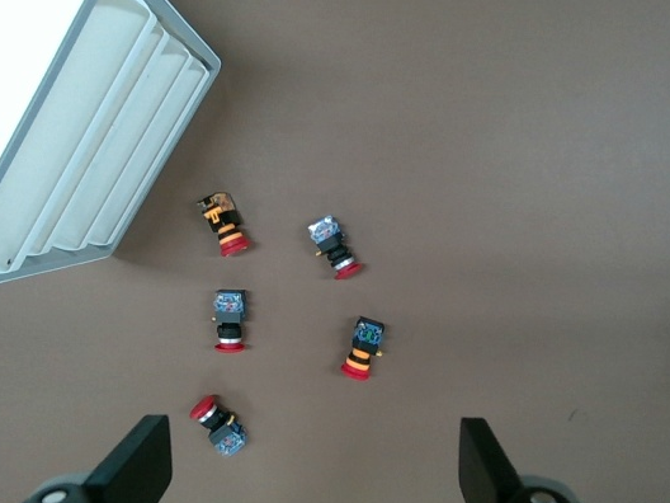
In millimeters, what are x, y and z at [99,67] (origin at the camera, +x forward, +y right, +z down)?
(389, -184, -144)

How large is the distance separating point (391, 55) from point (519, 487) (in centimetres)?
58.2

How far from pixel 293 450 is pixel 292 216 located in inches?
12.50

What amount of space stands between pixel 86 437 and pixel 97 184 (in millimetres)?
371

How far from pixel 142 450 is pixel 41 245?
0.415 metres

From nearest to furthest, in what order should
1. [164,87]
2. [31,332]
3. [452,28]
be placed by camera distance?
[164,87], [452,28], [31,332]

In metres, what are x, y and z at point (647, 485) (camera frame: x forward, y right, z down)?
(0.664, 0.435, 0.326)

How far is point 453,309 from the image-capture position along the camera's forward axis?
0.643 meters

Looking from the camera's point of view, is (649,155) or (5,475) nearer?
(649,155)

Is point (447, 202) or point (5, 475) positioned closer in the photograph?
point (447, 202)

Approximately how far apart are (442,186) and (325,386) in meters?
0.305

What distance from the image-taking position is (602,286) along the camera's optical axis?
637mm

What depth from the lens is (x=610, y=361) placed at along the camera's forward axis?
0.647m

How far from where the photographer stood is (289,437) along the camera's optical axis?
665mm

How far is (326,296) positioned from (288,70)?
0.949ft

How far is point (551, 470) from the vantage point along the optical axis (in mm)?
664

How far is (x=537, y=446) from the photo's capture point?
66.1 centimetres

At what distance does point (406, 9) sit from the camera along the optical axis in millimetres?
606

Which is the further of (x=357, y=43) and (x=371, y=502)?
(x=371, y=502)

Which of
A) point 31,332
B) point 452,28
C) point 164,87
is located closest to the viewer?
point 164,87

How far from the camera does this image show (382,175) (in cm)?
62.7

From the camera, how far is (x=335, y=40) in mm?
612

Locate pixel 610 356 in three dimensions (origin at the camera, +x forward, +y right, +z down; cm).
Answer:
(64.6, 37.1, 14.1)
